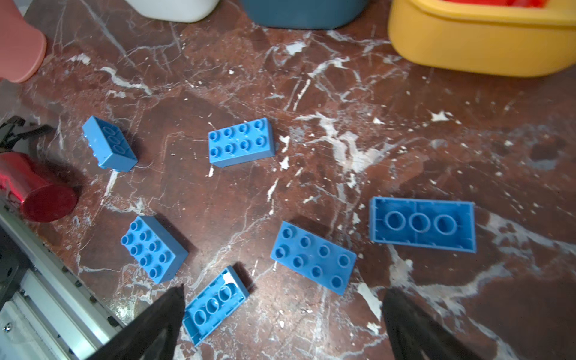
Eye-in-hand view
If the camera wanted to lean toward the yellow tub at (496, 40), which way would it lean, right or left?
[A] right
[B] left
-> [A]
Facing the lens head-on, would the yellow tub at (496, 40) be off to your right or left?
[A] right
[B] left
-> [B]
